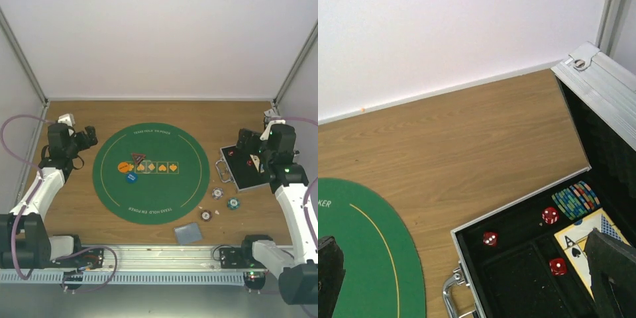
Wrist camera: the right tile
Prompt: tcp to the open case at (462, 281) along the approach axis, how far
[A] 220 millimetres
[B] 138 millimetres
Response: [B] 138 millimetres

